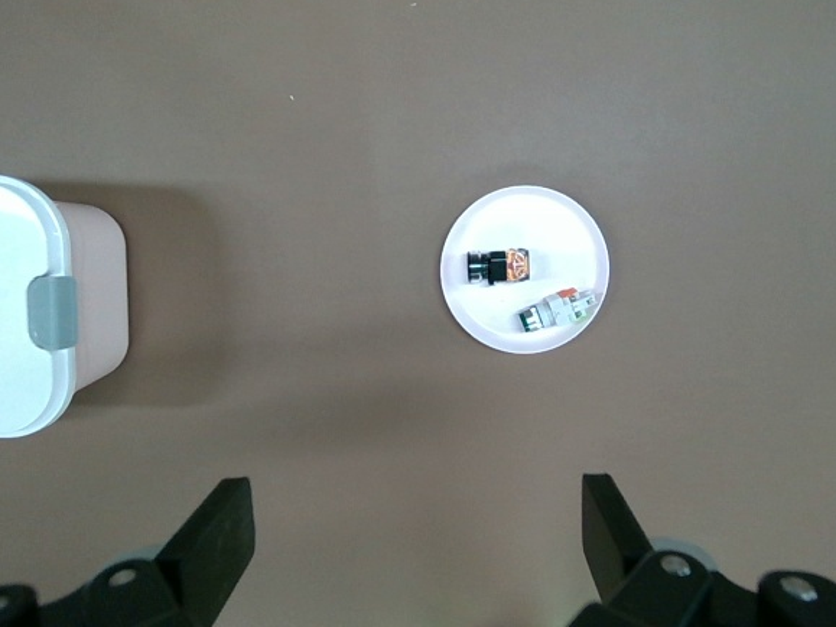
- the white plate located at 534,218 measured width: 7.3 inches
